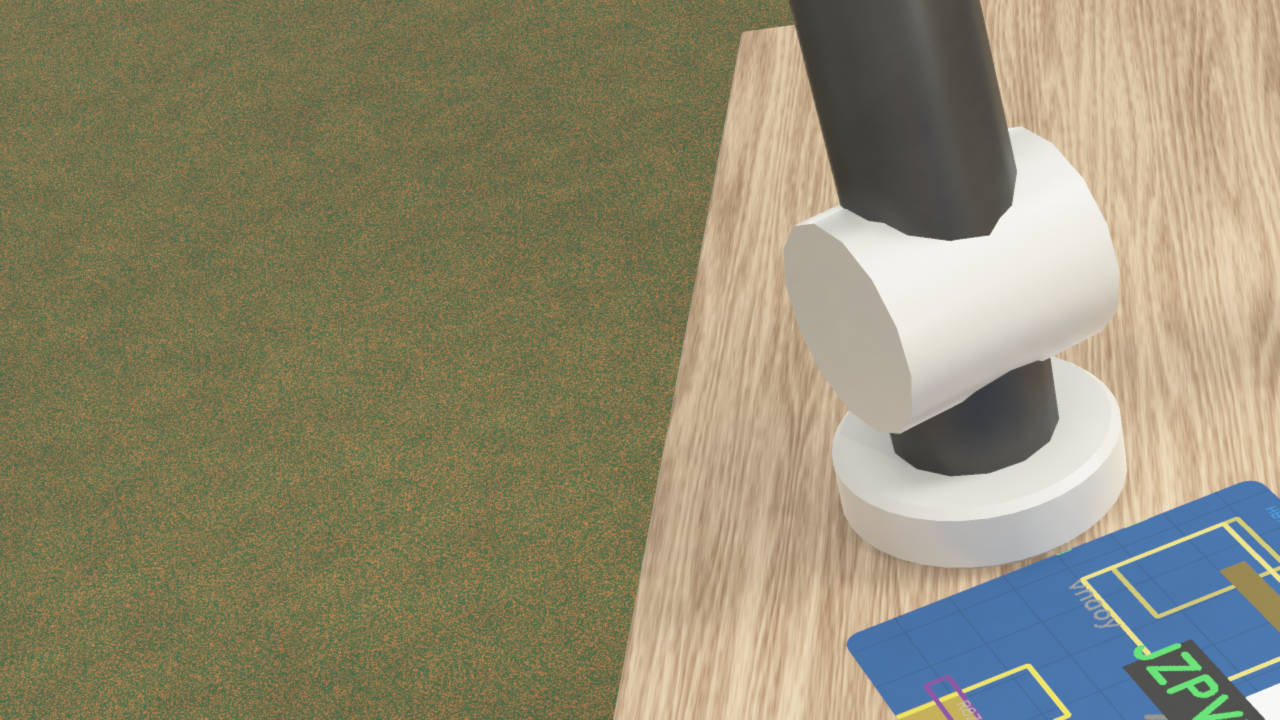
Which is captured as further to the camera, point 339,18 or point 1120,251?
point 339,18

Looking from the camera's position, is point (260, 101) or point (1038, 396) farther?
point (260, 101)

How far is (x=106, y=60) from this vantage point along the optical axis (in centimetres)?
352.3

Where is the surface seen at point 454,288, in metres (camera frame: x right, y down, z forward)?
(-0.203, -0.078, 2.791)

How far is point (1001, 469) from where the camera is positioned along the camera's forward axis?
1178mm

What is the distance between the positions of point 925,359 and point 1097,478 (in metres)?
0.119

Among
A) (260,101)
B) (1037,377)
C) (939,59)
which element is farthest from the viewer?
(260,101)

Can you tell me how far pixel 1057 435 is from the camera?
1192 millimetres

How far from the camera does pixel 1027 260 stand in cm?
112.4

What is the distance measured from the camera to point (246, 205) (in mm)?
3064

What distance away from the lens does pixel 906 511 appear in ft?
3.840

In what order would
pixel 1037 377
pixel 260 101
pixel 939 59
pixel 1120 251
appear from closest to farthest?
pixel 939 59, pixel 1037 377, pixel 1120 251, pixel 260 101

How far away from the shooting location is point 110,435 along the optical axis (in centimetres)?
268.0

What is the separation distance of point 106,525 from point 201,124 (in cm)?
88.1

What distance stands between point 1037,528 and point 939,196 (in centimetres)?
16.6

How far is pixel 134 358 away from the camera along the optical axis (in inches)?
110.53

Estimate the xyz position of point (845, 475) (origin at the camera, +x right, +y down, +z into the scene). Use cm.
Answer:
(9.7, 5.4, 120.3)

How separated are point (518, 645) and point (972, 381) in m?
1.158

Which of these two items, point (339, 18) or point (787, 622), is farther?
point (339, 18)

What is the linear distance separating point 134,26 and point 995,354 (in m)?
2.663

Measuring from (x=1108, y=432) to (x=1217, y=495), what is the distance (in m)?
0.059

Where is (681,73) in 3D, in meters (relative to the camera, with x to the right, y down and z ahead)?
(0.051, -0.350, 3.120)

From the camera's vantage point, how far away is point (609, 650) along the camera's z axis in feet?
7.239
